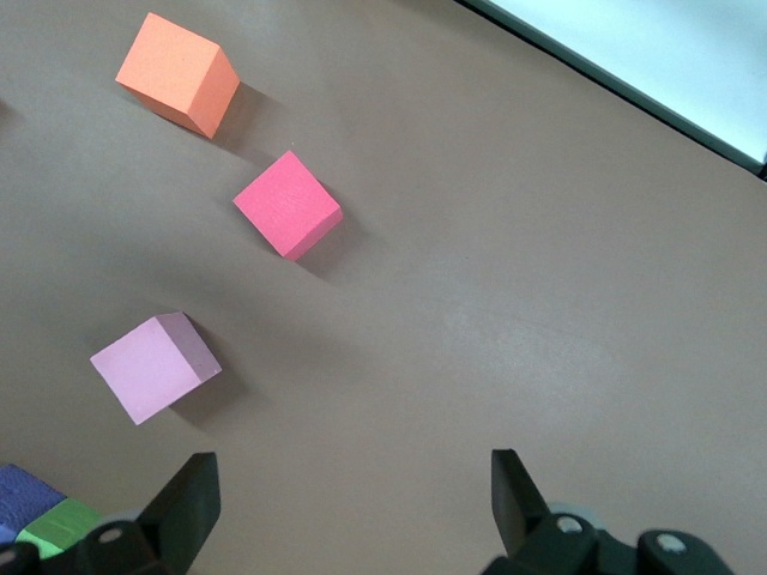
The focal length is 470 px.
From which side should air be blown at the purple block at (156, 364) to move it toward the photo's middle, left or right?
left
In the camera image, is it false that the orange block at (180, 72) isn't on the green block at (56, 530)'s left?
no
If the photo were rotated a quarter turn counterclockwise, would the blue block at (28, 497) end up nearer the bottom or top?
bottom
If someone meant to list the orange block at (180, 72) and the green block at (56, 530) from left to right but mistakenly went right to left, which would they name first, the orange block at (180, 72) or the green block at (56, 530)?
the orange block
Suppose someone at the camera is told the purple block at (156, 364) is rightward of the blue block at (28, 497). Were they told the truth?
yes
